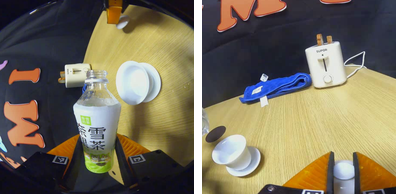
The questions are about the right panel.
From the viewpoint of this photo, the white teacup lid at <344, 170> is 10.6 centimetres away.
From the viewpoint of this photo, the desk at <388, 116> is 24.0 centimetres away.
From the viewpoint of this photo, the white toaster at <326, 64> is 47.7 centimetres away.
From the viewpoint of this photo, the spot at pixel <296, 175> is 9.9 centimetres away.
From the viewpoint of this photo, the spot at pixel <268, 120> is 39.9 centimetres away.
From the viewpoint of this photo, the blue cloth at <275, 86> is 61.6 centimetres away.
